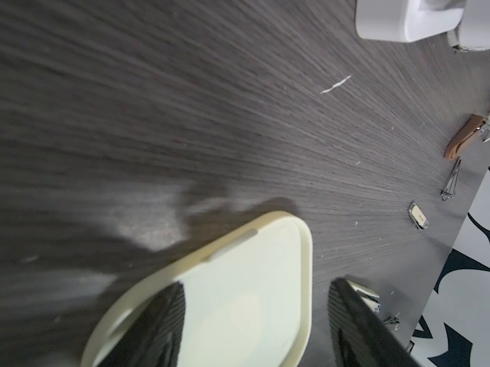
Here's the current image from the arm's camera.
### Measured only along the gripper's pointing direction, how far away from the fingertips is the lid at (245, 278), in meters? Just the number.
0.018

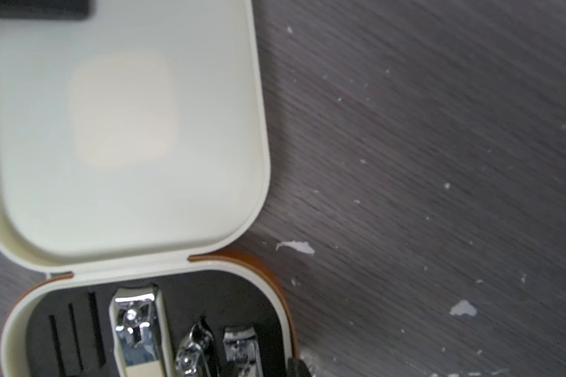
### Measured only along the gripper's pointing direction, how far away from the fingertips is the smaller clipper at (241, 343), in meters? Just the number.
0.008

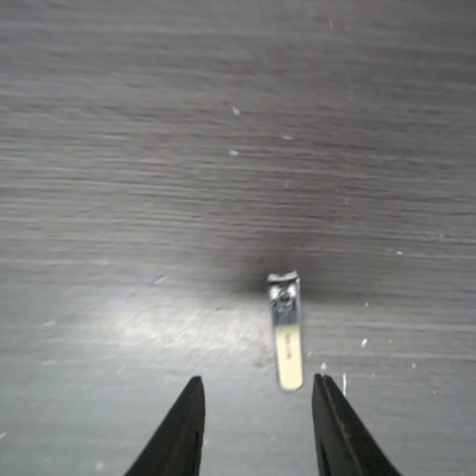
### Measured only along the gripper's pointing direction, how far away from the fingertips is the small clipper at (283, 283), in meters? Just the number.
0.035

